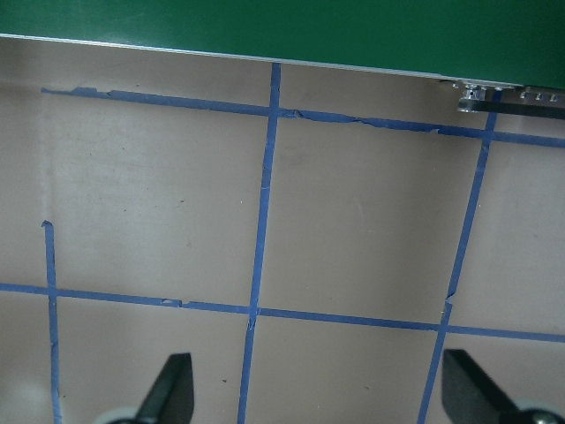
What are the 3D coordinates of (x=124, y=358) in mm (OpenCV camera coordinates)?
(-206, 188, 515)

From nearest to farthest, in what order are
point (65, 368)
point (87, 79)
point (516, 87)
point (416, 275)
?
point (516, 87) → point (87, 79) → point (416, 275) → point (65, 368)

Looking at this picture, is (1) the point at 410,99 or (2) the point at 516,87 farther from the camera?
(1) the point at 410,99

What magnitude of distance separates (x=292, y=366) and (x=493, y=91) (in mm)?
386

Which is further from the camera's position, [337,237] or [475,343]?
[475,343]

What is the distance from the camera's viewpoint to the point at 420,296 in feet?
1.620

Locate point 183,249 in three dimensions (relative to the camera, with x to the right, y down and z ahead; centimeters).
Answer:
(-12.2, 4.7, 47.8)

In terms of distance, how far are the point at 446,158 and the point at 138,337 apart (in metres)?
0.425

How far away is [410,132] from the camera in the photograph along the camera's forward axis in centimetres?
44.4

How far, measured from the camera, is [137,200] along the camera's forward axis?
1.519 feet

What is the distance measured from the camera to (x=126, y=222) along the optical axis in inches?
18.49

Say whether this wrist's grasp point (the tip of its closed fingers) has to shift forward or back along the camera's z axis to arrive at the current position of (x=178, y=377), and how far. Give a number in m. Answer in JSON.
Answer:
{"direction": "back", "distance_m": 0.032}

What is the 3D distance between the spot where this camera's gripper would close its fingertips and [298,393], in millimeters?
409

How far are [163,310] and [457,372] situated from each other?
16.79 inches

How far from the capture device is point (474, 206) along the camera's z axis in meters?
0.465

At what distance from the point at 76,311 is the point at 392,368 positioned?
0.400 metres

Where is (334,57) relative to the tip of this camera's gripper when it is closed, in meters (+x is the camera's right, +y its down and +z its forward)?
(0.030, -0.192, 0.195)

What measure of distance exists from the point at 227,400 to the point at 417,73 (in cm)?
45.0

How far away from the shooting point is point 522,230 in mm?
473

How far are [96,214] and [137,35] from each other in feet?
0.701

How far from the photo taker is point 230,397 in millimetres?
530

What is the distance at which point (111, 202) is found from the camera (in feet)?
1.521

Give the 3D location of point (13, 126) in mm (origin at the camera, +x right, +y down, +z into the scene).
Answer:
(-298, -90, 442)

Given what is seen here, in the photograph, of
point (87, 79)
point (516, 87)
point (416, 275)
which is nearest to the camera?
point (516, 87)

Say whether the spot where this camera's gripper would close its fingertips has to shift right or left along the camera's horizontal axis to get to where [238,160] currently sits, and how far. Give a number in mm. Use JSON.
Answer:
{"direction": "left", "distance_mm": 65}

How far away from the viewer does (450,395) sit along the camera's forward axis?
0.452ft

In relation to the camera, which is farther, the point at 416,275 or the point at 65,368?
the point at 65,368
